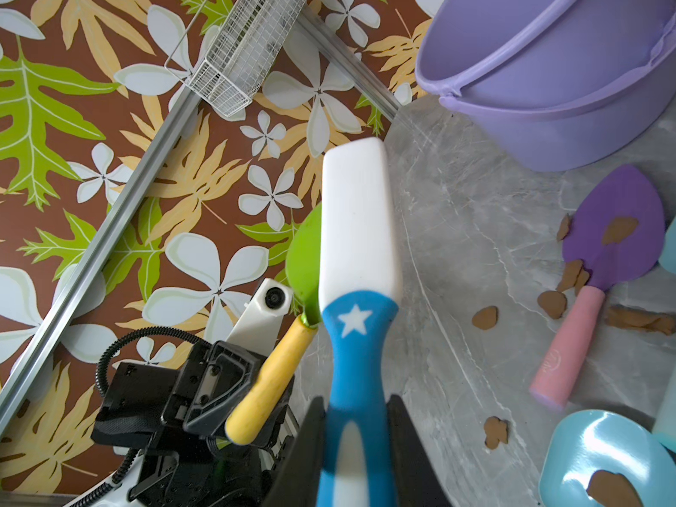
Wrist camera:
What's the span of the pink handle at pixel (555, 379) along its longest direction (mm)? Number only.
103
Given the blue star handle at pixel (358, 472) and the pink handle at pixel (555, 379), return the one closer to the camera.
blue star handle
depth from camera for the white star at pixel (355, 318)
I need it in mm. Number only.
101
